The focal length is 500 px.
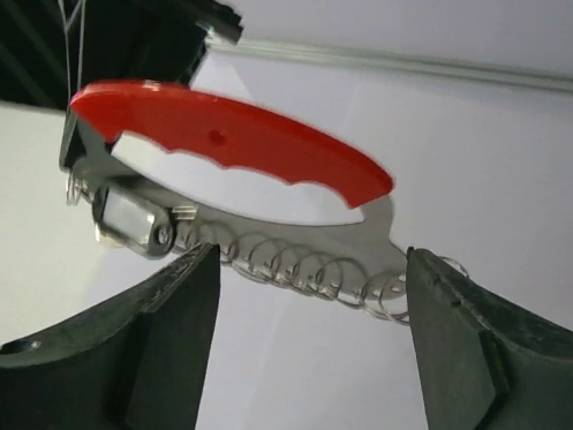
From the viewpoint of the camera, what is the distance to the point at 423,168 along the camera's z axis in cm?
88.0

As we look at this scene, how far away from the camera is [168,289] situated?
10.7cm

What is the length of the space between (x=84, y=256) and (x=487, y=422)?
929 mm

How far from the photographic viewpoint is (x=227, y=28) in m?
0.251

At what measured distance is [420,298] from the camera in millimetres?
129

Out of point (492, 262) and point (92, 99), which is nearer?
point (92, 99)

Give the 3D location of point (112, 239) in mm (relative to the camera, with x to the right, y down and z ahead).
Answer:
(-75, 10, 221)

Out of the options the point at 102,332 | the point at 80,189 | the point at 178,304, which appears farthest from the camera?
the point at 80,189

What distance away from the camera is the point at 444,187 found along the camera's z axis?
85.2 cm

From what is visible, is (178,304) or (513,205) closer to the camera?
(178,304)

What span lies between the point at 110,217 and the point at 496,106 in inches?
34.07

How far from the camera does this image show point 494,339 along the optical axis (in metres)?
0.077

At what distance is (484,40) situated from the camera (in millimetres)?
872

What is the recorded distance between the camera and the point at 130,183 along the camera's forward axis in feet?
0.715

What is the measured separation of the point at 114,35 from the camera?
221mm

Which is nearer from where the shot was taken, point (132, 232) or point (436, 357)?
point (436, 357)

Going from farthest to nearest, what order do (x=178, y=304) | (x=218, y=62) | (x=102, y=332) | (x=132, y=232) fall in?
(x=218, y=62), (x=132, y=232), (x=178, y=304), (x=102, y=332)

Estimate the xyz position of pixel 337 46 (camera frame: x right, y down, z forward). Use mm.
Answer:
(106, -348, 1011)

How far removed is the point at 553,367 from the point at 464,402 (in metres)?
0.040

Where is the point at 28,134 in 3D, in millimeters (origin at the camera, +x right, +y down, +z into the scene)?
(-556, -176, 1106)

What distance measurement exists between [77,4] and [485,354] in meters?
0.216

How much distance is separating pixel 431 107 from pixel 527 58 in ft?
0.629

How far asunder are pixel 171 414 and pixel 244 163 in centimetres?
9.8
